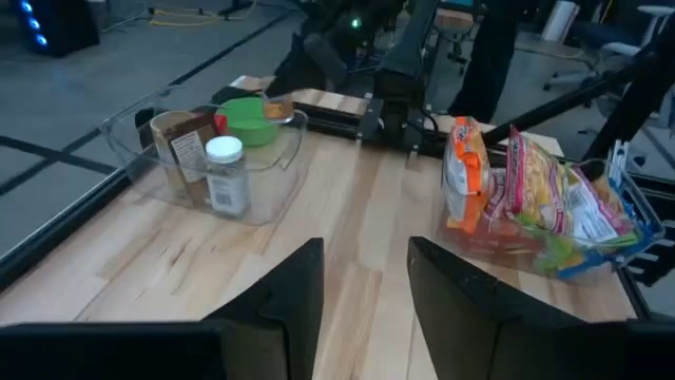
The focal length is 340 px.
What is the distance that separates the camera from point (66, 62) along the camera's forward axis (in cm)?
279.3

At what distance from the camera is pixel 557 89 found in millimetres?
3162

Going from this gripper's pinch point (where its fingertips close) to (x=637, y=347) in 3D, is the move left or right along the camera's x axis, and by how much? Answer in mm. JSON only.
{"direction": "right", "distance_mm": 21}

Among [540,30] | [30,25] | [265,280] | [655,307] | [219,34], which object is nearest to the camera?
[265,280]

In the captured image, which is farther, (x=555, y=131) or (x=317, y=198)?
(x=555, y=131)

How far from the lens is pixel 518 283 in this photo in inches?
17.66

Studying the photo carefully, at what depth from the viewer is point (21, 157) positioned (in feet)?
6.074

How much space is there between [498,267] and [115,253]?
1.646ft

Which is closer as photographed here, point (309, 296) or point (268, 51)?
point (309, 296)

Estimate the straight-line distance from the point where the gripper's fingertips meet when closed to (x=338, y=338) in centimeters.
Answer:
29.6

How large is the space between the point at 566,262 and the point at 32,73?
3572 millimetres

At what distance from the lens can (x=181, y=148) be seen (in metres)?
0.443

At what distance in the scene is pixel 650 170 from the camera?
2.242 metres

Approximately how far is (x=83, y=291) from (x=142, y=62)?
313.5 centimetres

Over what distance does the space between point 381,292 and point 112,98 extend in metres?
2.726

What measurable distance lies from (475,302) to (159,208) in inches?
20.29

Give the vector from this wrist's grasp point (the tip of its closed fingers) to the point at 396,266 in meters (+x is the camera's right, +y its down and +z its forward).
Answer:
(0.064, 0.077, 0.343)

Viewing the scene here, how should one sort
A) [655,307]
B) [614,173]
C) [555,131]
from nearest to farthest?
1. [655,307]
2. [614,173]
3. [555,131]

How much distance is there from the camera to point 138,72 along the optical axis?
2.756 meters

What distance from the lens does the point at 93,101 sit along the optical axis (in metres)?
2.361

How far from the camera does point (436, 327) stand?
84mm

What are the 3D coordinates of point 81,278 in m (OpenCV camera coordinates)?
(-0.303, 0.099, 0.397)

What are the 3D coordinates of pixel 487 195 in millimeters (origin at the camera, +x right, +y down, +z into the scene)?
(182, 3, 420)

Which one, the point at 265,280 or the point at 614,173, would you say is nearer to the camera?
the point at 265,280

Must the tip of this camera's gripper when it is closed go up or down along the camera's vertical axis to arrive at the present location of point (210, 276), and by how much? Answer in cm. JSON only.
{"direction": "down", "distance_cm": 8.2}

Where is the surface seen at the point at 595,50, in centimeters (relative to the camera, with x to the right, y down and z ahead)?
(211.2, -118.4, 279.2)

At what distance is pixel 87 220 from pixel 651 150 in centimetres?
329.1
